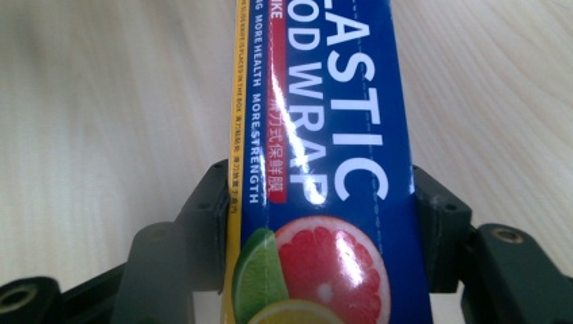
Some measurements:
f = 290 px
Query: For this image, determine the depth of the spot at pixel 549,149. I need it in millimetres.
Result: 176 mm.
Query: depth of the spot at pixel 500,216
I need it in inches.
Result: 6.5 in.
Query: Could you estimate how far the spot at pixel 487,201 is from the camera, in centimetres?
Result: 16.9 cm.
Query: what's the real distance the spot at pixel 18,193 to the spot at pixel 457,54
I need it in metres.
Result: 0.301 m.
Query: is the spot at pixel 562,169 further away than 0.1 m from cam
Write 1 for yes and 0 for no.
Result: 1
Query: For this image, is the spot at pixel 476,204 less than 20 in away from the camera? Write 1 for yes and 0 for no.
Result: 1
